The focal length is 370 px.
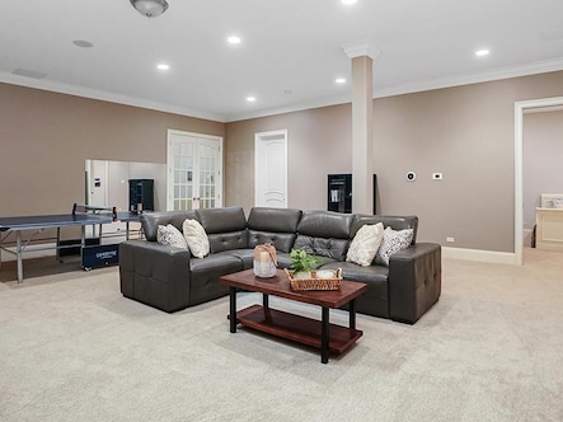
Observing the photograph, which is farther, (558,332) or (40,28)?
(40,28)

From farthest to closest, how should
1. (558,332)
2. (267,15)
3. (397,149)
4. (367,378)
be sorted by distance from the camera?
1. (397,149)
2. (267,15)
3. (558,332)
4. (367,378)

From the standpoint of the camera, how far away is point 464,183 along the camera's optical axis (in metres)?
5.74

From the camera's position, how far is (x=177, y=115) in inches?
310

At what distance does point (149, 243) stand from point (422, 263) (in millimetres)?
2686

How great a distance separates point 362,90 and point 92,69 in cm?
395

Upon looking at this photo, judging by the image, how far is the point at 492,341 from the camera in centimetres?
282

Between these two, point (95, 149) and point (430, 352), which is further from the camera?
point (95, 149)

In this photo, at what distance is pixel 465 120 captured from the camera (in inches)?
223

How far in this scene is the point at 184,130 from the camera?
8.05m

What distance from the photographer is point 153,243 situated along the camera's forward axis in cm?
386

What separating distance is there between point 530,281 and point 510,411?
126 inches

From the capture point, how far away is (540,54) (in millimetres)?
4666

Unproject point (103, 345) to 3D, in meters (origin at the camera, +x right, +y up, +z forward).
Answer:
(-1.32, -0.99, 2.78)

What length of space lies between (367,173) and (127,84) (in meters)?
4.40

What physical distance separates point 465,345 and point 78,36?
4.98 metres

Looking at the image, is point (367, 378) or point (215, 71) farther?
point (215, 71)

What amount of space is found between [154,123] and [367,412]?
6916mm

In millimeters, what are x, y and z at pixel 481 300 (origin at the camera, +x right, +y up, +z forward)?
(2053, -913, 3796)

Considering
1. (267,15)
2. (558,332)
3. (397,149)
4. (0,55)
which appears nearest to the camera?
(558,332)

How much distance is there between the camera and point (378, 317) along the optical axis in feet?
10.9

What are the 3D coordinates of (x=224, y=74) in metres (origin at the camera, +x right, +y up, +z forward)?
(-0.89, 2.14, 5.63)

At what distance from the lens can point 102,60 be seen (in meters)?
4.97
